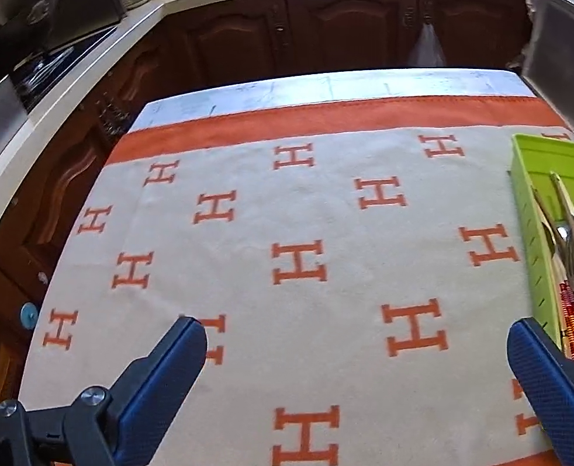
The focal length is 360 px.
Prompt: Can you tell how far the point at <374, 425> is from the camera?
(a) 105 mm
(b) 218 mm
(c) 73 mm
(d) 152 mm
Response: b

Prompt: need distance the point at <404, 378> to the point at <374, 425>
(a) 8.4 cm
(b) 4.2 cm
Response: b

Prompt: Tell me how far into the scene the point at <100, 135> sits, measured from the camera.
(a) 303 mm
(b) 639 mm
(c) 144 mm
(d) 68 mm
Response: b

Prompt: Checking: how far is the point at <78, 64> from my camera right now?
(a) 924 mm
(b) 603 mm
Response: b

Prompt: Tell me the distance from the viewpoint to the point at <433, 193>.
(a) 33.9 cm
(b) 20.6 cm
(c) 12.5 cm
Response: a

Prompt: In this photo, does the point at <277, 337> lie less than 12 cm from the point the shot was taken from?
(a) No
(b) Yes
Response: a

